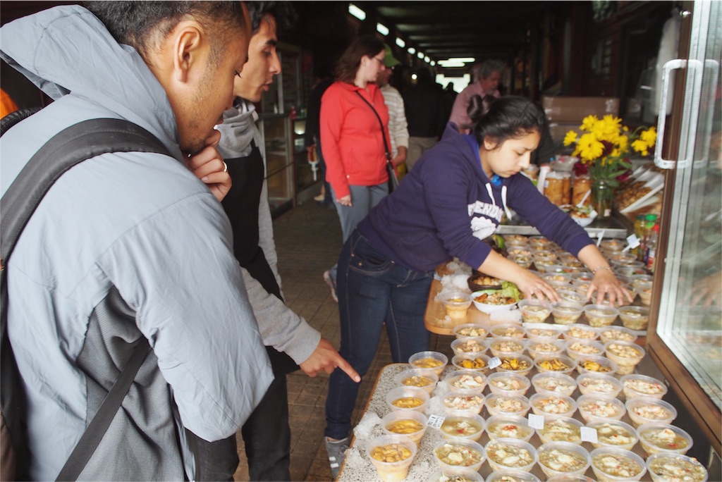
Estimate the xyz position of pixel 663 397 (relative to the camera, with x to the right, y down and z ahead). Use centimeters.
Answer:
(117, 61, 208)

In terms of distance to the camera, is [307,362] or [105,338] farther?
[307,362]

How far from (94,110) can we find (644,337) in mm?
2161

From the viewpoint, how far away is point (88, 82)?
0.91 metres

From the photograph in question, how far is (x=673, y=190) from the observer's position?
177 cm

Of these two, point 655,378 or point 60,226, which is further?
point 655,378

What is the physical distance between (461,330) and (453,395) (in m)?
0.46

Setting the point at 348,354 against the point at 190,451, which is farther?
the point at 348,354

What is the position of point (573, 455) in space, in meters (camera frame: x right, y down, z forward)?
(0.62, 0.63, 1.57)

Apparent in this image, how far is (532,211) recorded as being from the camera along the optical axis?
2.77 meters

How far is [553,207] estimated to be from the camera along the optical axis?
2.76m

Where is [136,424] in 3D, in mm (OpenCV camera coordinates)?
(-436, 357, 1041)

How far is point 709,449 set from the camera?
1772 millimetres

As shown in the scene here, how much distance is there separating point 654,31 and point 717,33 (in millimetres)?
4720

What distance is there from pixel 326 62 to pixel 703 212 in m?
8.59

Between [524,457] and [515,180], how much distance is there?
152 centimetres

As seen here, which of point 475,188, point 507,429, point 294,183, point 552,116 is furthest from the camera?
point 294,183

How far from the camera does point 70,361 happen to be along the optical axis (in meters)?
0.93

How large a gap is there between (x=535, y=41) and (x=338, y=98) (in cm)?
1194

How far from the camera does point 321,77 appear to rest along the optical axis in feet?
29.3

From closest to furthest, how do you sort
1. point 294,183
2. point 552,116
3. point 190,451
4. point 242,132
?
point 190,451
point 242,132
point 552,116
point 294,183

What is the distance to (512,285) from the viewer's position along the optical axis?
246 centimetres

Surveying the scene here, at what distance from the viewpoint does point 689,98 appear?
1619 mm
